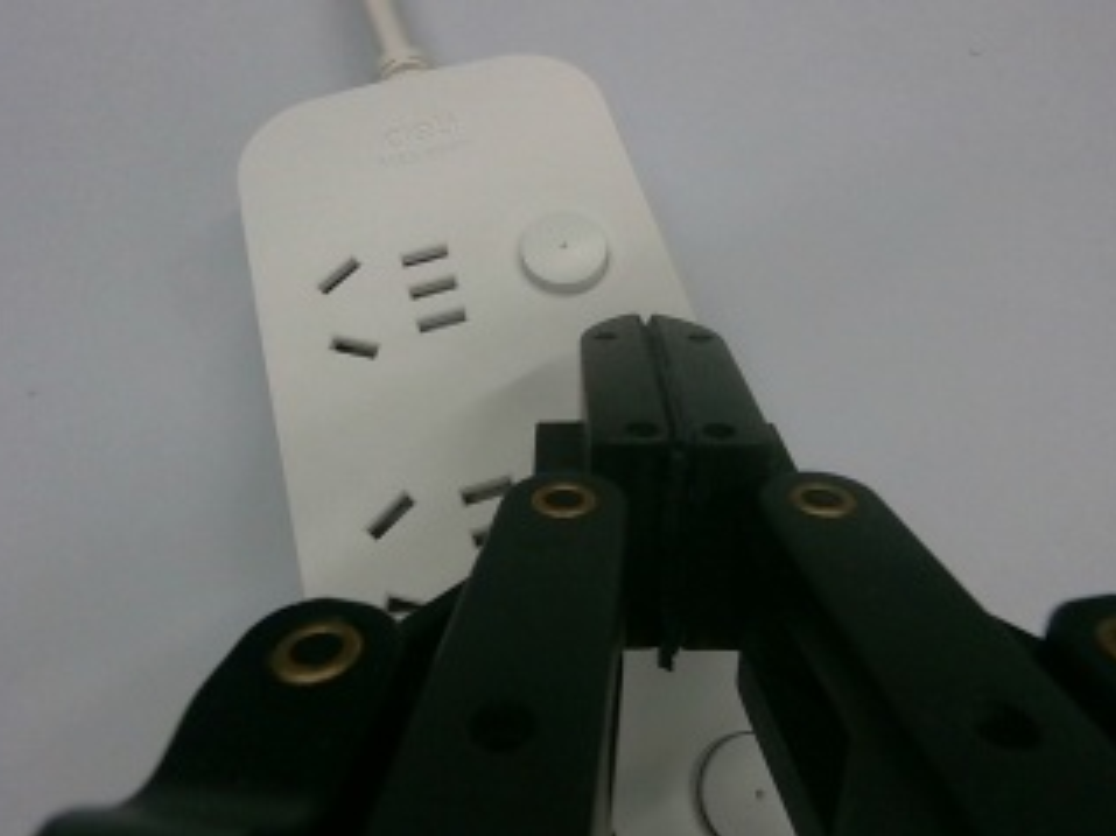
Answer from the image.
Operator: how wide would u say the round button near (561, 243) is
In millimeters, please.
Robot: It measures about 14 mm.
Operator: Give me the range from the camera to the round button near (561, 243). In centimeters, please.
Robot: The camera is 12.3 cm from the round button near (561, 243).
